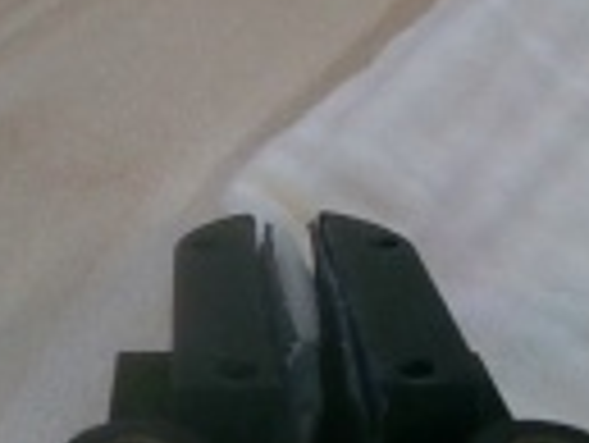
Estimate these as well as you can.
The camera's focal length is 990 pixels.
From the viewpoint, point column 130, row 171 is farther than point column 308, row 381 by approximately 36 mm.
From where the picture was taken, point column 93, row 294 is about 116 mm away.
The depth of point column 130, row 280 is 118 mm.
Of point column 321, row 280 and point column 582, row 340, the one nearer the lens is point column 321, row 280.
